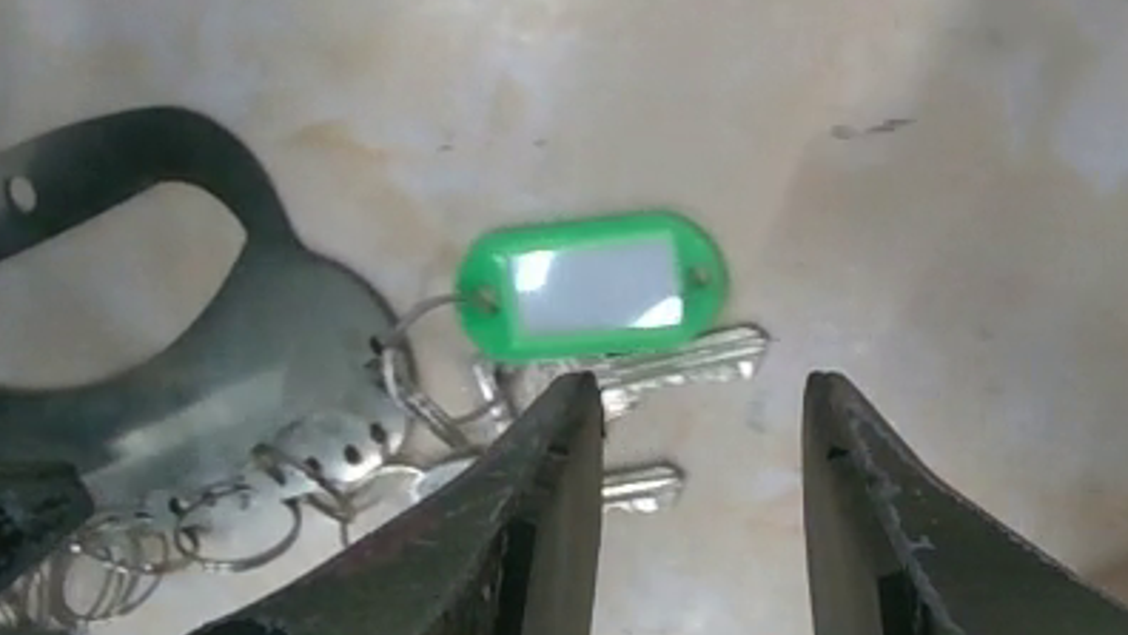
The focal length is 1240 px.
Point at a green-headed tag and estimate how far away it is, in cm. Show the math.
Location: (605, 286)
Edges: (584, 221), (599, 352)
Size in the image = √((599 − 584)² + (352 − 221)²) = 132 px
Real size ≈ 2.2 cm
Depth = focal length × real size ÷ size in the image = 1240 × 2.2 ÷ 132 = 20.7 cm
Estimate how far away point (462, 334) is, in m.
0.22
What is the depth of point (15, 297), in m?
0.26
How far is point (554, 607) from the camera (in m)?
0.10
